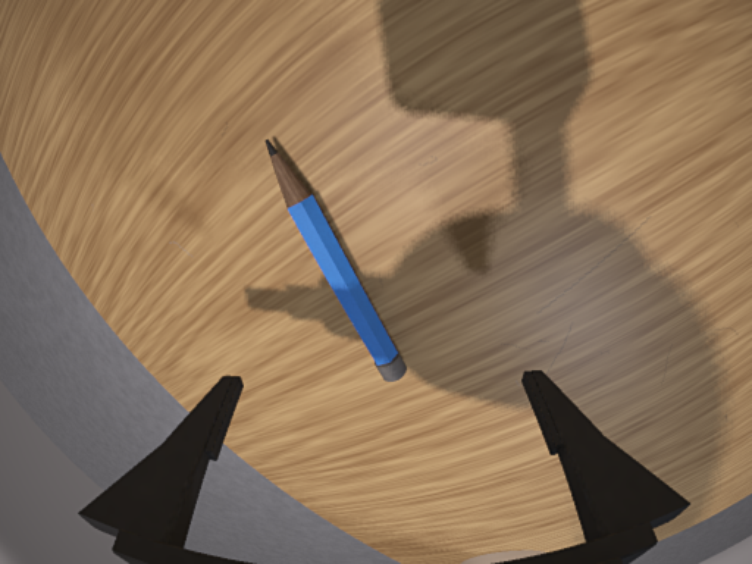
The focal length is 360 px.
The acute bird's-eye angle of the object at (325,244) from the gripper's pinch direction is 65 deg.
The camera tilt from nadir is 30 deg.
